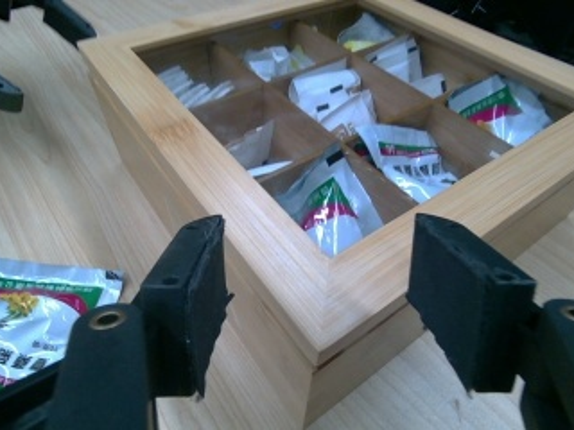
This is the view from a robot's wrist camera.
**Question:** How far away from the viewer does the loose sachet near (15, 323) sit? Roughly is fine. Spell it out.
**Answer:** twenty centimetres

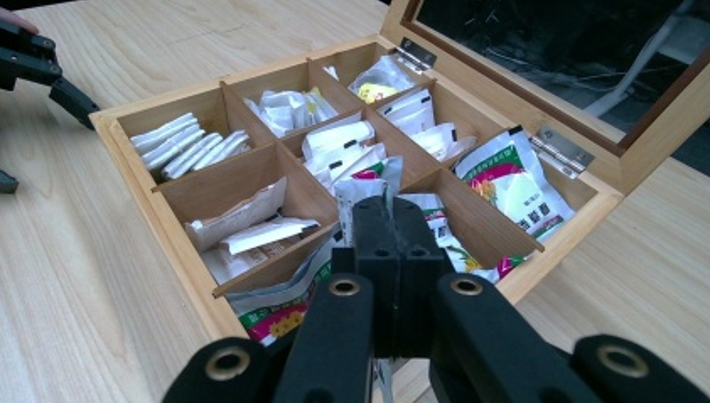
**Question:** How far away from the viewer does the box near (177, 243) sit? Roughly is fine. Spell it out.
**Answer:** seventeen centimetres

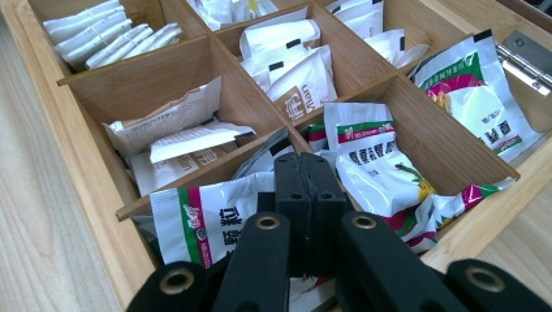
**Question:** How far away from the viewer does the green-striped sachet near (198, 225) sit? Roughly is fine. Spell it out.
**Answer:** ten centimetres

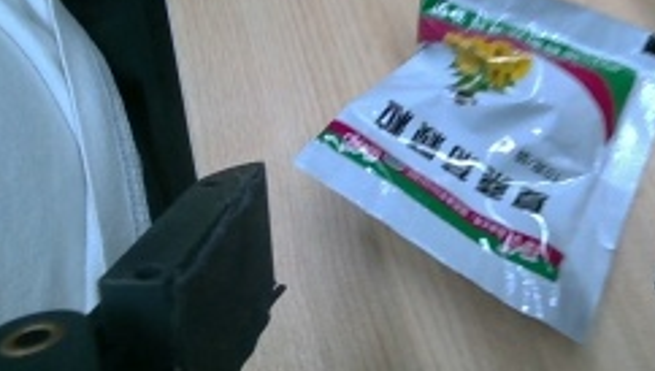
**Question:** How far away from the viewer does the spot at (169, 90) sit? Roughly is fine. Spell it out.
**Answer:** twenty centimetres

